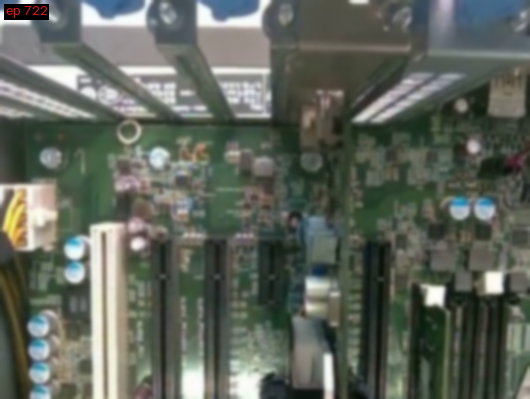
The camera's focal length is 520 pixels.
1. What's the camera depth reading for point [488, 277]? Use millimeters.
It's roughly 183 millimeters from the lens.
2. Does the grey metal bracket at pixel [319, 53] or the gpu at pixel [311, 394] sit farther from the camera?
Farther: the gpu
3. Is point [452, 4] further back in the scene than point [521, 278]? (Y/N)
N
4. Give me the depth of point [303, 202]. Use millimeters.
Approximately 201 millimeters.
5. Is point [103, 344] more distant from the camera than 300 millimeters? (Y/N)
N
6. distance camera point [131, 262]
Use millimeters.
Close to 200 millimeters.
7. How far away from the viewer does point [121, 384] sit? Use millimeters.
196 millimeters from the camera.
